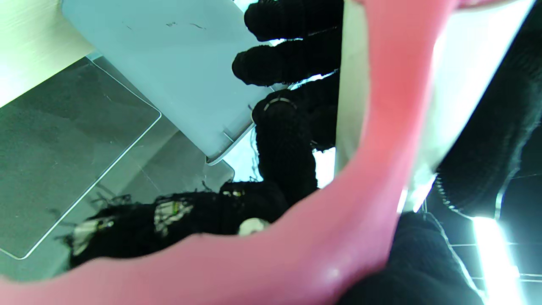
### Distance of point <100, 66> from the lens? I need it in cm. Roughly is fine.
47 centimeters

### distance from camera to point <499, 172>? I need it in cm. Roughly is fine.
7 centimeters

### Which one is less deep in the scene, point <298, 162> or point <143, 79>?
Point <298, 162>

